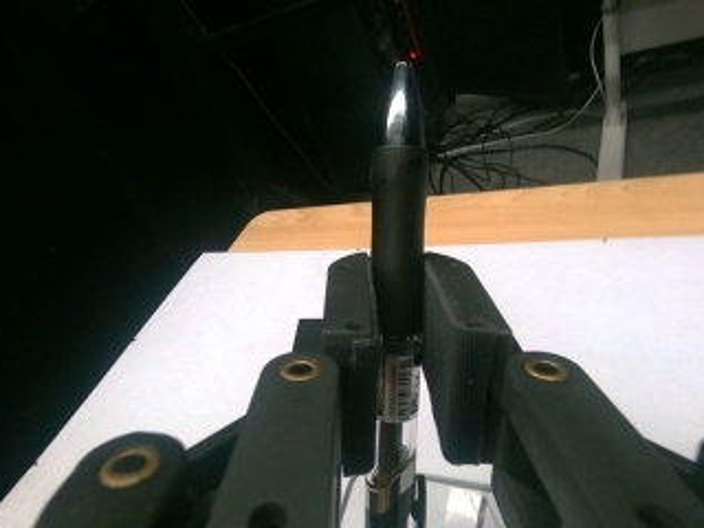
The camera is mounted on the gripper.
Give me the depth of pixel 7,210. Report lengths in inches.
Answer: 31.0
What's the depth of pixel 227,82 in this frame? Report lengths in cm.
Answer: 131.1
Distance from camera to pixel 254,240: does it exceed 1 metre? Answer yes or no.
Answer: No.
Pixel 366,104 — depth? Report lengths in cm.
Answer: 143.5
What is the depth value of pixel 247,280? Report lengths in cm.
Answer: 46.4
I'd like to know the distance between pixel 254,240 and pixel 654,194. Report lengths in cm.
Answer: 39.0
